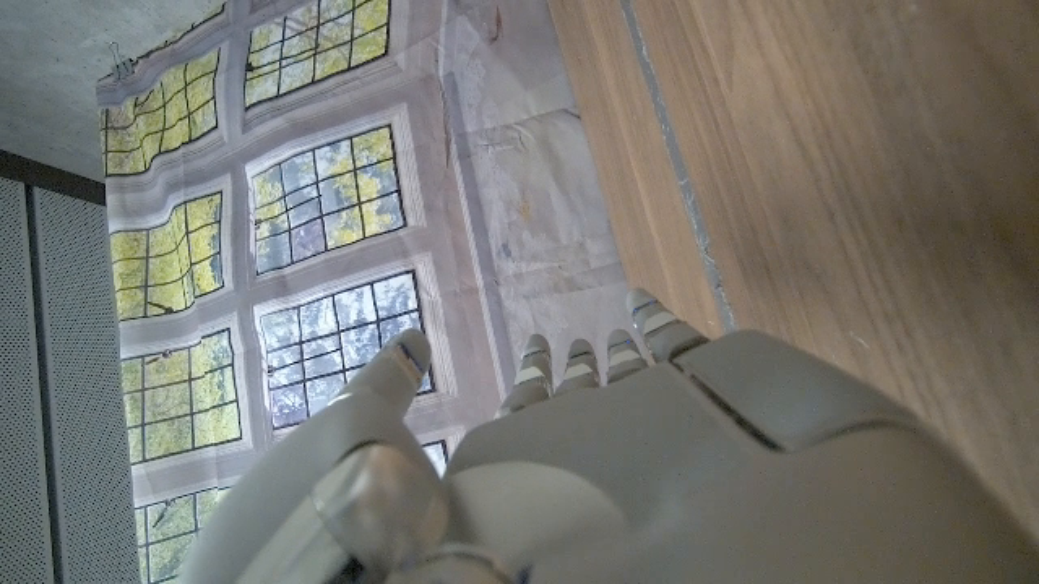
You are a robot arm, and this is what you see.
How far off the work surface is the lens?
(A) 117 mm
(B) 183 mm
(A)
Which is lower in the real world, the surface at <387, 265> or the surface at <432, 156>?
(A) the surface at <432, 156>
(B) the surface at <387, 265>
(A)
